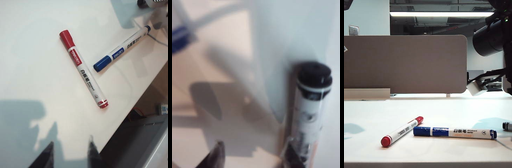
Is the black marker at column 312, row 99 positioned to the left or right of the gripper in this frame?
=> Right
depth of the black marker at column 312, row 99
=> Around 3.2 inches
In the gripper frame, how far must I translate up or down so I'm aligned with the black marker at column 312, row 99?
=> Up by 1.1 inches
